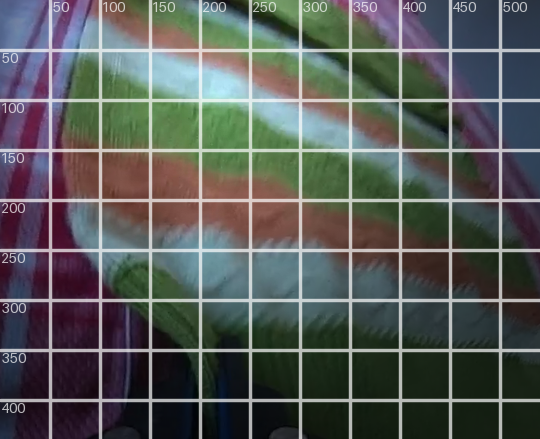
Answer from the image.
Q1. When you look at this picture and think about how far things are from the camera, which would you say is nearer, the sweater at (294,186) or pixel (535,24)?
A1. The sweater at (294,186)

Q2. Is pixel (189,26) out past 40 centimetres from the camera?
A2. No

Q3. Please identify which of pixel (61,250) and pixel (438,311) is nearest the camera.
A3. Pixel (61,250)

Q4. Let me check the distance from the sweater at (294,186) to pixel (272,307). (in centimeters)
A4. About 7.9 centimetres

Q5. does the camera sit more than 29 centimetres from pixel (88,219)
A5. No

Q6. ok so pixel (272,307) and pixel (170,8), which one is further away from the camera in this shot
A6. Pixel (170,8)

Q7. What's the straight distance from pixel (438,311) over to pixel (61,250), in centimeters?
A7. About 20.3 centimetres

